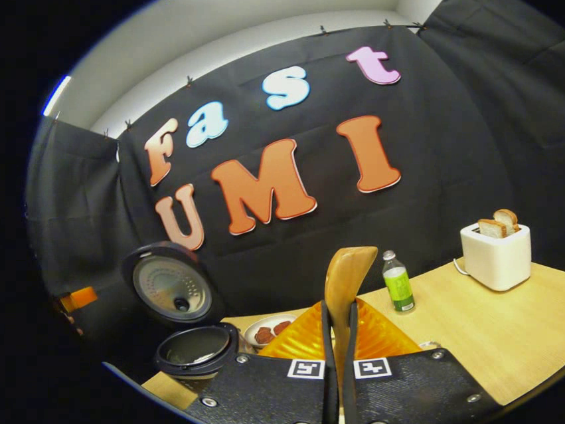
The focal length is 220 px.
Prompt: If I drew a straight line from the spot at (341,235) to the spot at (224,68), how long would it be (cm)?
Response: approx 107.7 cm

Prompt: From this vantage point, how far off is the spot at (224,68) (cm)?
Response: 83.0 cm from the camera.

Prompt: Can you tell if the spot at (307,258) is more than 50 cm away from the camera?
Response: Yes.

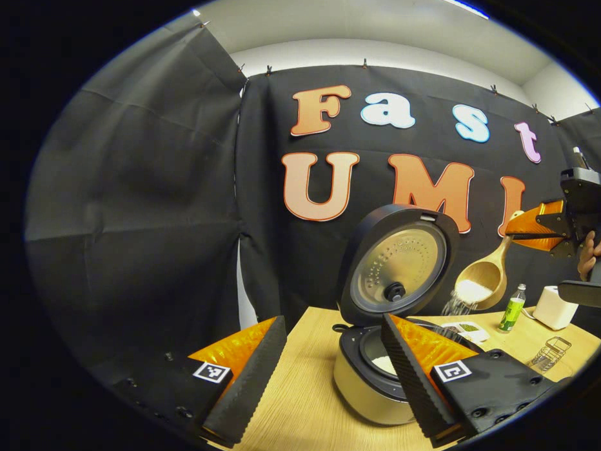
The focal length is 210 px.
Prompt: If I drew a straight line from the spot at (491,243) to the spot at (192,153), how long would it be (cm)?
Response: approx 122.6 cm

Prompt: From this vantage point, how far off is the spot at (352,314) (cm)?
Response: 32.2 cm from the camera.

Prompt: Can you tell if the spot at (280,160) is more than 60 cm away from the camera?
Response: Yes.

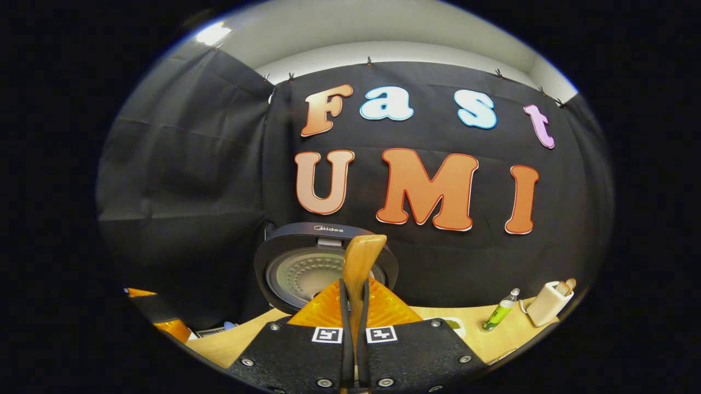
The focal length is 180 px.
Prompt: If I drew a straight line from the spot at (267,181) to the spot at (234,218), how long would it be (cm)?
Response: approx 29.4 cm

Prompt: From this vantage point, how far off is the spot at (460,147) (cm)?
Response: 53.4 cm from the camera.

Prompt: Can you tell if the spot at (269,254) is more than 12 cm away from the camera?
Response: Yes.

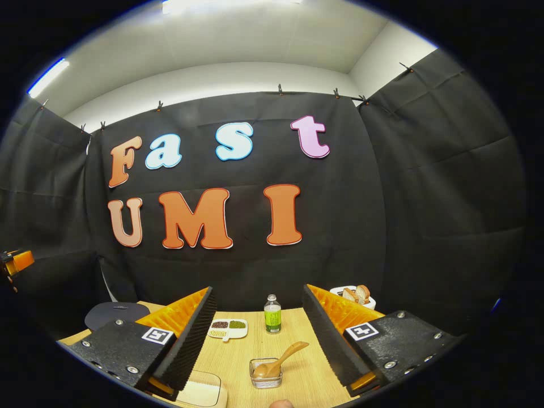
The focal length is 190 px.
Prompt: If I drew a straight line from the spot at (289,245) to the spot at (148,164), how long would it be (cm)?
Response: approx 88.3 cm

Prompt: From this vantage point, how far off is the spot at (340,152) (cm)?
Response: 87.8 cm from the camera.

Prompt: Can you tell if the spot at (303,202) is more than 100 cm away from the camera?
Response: No.

